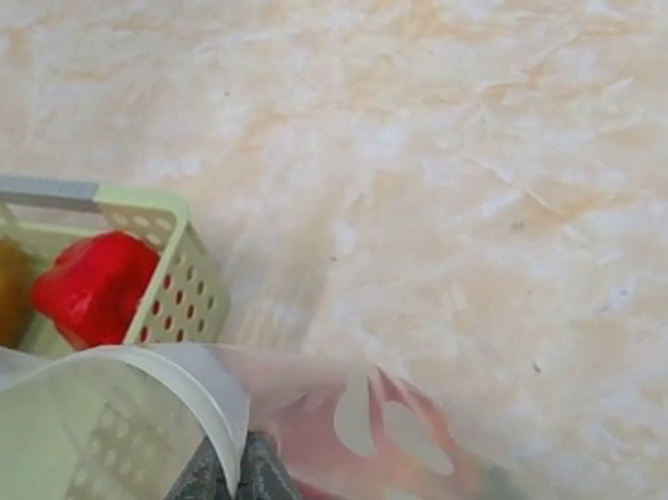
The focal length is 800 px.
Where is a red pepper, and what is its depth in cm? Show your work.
Position in the image: (87, 292)
Edge pixels: (59, 331), (142, 241)
Span in pixels = sqrt((142 - 59)**2 + (331 - 241)**2) = 122 px
True span ~ 6.4 cm
Depth = focal length * true span / span in pixels = 800 * 6.4 / 122 = 42.0 cm
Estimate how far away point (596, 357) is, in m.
0.376
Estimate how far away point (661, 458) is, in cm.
34.5
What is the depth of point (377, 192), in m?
0.465
